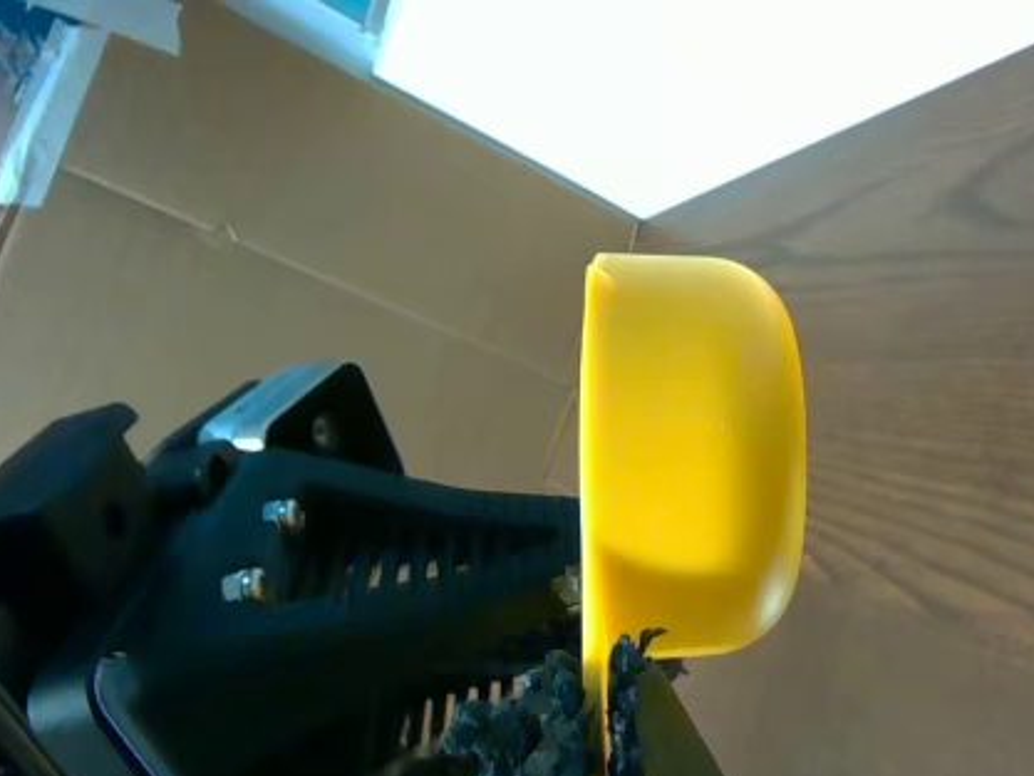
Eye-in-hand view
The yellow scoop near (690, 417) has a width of 3.0 cm.
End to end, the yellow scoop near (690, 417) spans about 5.4 cm.
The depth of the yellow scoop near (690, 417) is 10.4 cm.
